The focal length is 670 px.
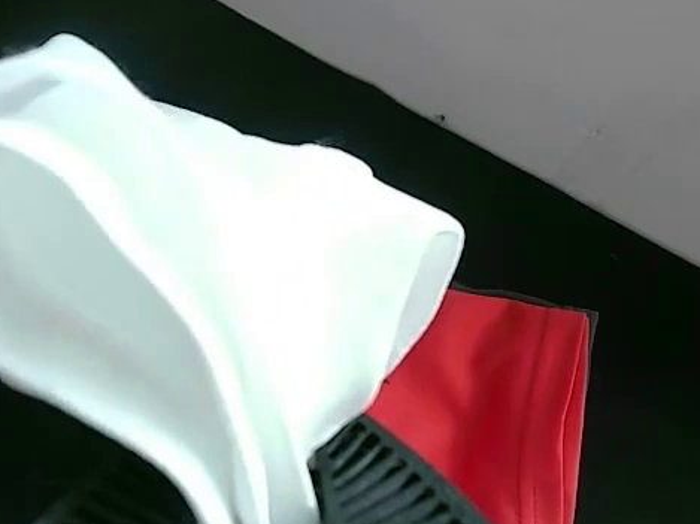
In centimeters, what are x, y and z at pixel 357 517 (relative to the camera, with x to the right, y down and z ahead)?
(0.1, 3.6, 9.4)

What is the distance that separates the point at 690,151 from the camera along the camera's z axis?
41.1 cm

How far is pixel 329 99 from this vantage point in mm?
411

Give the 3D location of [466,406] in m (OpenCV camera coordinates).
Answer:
(0.054, 0.068, 0.315)

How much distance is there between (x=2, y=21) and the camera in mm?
340

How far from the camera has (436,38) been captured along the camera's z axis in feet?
1.257

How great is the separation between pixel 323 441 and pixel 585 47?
318 millimetres

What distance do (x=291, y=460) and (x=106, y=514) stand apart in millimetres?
28

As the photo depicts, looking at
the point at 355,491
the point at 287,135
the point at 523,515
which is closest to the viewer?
the point at 355,491

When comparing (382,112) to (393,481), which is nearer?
(393,481)

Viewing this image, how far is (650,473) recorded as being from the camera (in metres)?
0.425

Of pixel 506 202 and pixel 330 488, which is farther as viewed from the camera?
pixel 506 202

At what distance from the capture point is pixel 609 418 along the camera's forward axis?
1.396ft

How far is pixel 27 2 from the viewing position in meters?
0.349

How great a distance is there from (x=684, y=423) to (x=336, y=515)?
425 mm

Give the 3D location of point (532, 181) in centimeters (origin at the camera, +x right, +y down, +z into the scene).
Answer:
(12.1, -5.3, 46.0)

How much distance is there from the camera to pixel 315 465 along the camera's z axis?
0.347 ft

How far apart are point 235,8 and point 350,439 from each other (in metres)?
0.344

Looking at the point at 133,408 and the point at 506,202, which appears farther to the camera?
the point at 506,202

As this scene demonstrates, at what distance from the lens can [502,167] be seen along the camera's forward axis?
1.482ft

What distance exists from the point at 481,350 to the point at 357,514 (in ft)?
0.802

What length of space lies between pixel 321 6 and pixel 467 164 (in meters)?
0.134

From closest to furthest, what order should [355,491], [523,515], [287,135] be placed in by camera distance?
[355,491] → [523,515] → [287,135]
